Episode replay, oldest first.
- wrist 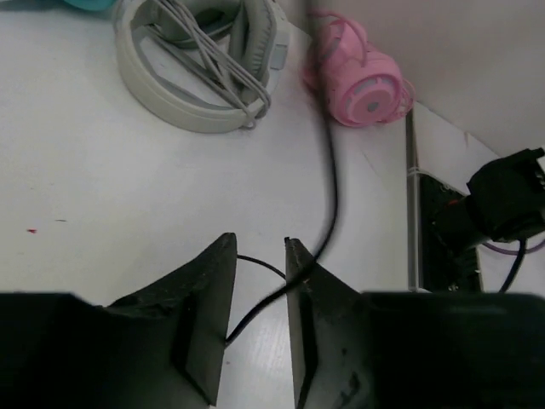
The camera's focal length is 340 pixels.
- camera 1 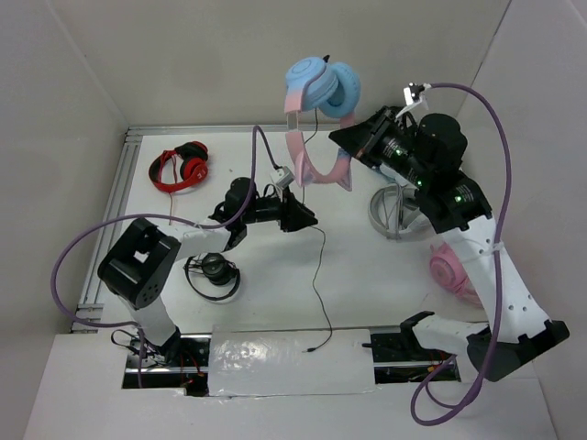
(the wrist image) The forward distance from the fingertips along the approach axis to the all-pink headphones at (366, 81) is 0.31 m.
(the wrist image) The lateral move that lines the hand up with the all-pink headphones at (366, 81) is 0.12 m to the right.
